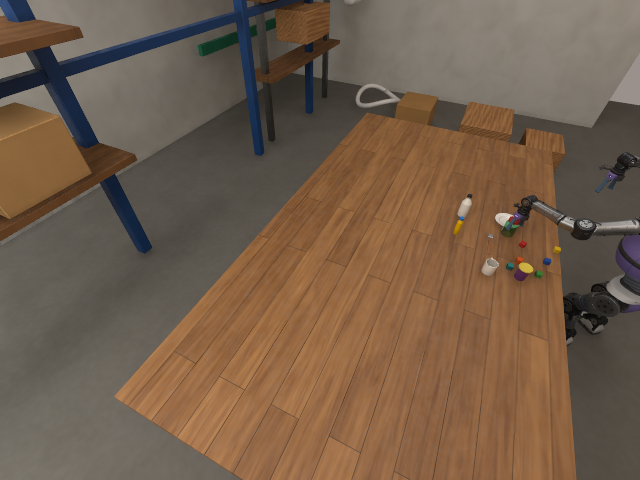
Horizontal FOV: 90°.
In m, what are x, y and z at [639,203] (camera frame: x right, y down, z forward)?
(3.746, -0.428, 3.763)

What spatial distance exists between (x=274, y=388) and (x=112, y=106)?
12.459 feet

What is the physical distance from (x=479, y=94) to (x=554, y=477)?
5787 mm

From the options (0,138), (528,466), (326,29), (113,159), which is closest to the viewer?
(528,466)

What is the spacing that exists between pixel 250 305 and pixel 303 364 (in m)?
0.450

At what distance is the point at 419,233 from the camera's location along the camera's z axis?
2206 mm

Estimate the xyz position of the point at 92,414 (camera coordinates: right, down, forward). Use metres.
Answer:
(-1.476, 1.132, 2.082)

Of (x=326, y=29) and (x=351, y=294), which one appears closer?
(x=351, y=294)

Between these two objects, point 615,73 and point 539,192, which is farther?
point 615,73

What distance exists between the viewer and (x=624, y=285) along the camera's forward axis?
2.044 m

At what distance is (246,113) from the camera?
532.8cm

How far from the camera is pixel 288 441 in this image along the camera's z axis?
1.315 meters

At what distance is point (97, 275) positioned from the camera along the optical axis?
2.886m

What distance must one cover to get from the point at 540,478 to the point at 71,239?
3.973 meters

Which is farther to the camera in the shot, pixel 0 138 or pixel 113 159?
pixel 113 159

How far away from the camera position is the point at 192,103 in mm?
4705

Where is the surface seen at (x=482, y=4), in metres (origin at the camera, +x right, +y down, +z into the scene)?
(2.417, -3.502, 4.773)

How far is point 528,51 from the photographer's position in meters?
4.886

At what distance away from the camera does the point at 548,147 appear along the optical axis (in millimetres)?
4024

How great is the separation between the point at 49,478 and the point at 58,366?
72.5 cm

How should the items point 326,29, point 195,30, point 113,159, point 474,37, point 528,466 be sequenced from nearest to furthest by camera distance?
point 528,466 → point 113,159 → point 195,30 → point 326,29 → point 474,37

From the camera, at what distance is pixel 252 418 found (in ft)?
4.506

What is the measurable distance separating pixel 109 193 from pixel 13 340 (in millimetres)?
1310
